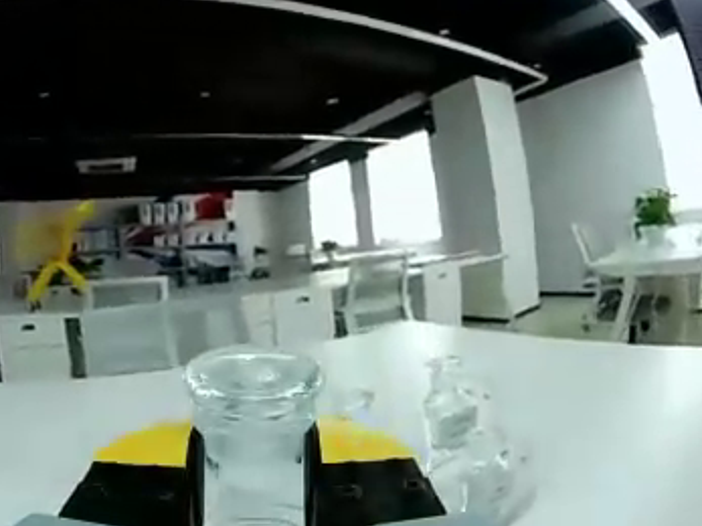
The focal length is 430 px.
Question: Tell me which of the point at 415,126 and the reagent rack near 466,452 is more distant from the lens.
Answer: point at 415,126

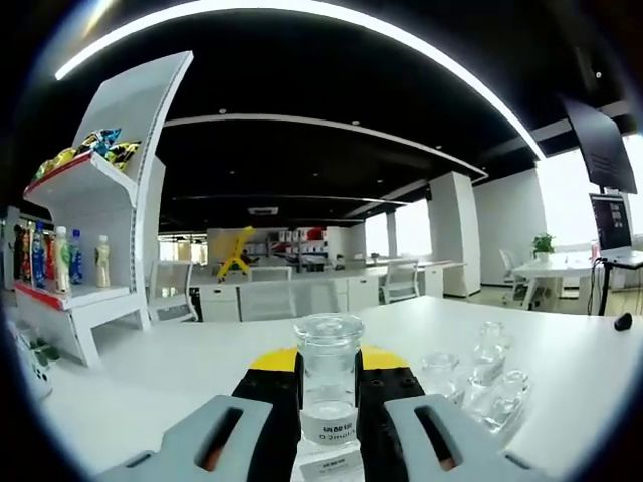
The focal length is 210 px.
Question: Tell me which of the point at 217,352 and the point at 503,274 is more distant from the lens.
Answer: point at 503,274

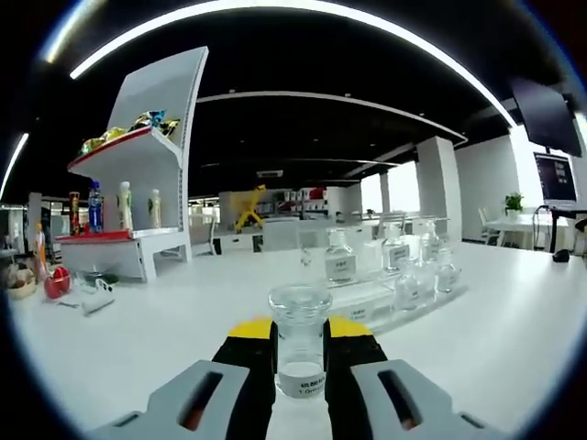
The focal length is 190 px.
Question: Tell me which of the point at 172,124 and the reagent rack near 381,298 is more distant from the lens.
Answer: point at 172,124

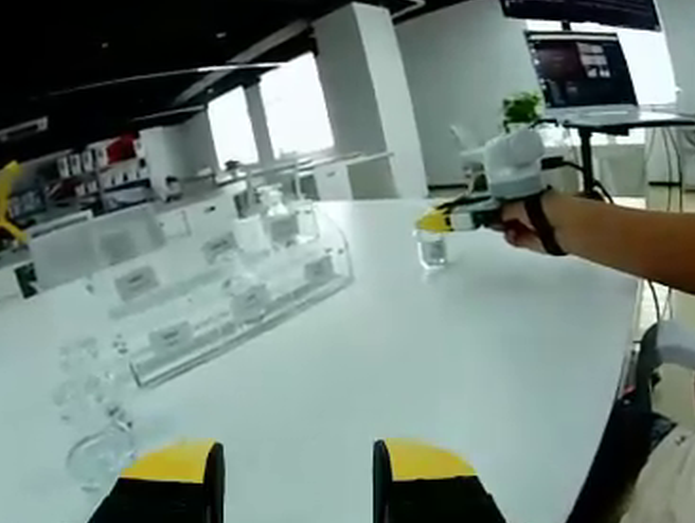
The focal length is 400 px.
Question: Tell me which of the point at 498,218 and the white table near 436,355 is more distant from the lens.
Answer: point at 498,218

